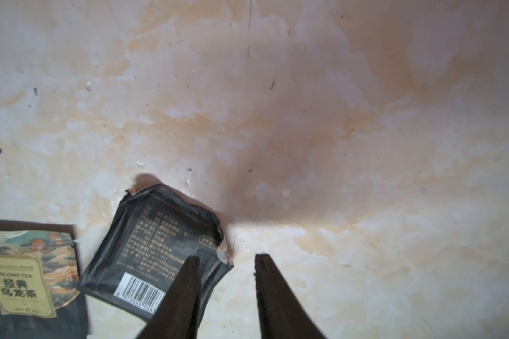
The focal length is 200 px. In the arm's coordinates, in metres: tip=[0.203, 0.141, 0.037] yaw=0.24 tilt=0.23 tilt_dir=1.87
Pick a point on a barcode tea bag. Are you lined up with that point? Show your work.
Barcode tea bag: pixel (155, 253)
Going straight down, the gripper lands at: (227, 232)
Gap right in the image ≈ -0.044 m
Gap up in the image ≈ -0.012 m
Image right, in the arm's axes = (cos(yaw), sin(yaw)) = (cos(0.24), sin(0.24)) = (0.971, 0.238)
Image up, in the arm's axes = (-sin(yaw), cos(yaw)) = (-0.238, 0.971)
Move = gap right × image right + gap up × image up = -0.044 × (0.971, 0.238) + (-0.012) × (-0.238, 0.971) = (-0.040, -0.022) m
Target = tip + move = (0.203, 0.141) + (-0.040, -0.022) = (0.163, 0.119) m
Distance to move = √((-0.040)² + (-0.022)²) = 0.046 m
Lined up (within 0.02 m)? 0.046 ≥ 0.02, so no
